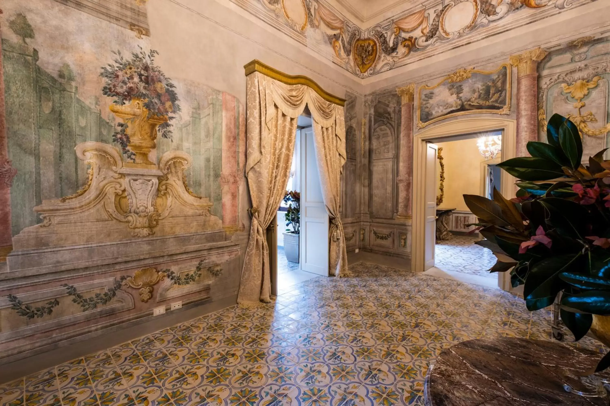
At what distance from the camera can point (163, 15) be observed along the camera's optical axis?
2.83 m

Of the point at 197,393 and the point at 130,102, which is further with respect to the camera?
the point at 130,102

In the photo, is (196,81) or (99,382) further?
(196,81)

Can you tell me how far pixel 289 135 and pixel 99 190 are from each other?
7.74ft

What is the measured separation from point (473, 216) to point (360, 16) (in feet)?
25.9

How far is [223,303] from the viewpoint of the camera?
341 cm

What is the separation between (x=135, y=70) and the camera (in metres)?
2.66

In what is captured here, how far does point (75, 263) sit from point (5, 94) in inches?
55.7

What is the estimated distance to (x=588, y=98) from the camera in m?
3.49

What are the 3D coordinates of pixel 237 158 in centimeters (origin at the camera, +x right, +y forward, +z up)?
(-87, 348, 57)

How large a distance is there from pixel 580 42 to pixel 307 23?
3.73 m

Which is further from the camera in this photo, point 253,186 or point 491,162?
point 491,162

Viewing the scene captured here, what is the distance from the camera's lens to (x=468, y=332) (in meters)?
2.80

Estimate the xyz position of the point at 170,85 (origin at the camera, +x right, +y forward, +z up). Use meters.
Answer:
(-1.44, 2.90, 1.26)

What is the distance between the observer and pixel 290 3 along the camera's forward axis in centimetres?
413

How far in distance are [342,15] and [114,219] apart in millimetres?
5112

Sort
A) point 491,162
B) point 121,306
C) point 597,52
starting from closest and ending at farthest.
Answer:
1. point 121,306
2. point 597,52
3. point 491,162

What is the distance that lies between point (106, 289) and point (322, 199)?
3.26 m

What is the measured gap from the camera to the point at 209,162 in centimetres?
323

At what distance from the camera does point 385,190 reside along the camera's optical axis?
5.41 metres

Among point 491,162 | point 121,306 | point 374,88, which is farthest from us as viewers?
point 491,162

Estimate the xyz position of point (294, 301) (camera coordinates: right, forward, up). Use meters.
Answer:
(-0.14, 3.68, -1.33)

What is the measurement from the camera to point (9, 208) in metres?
2.09
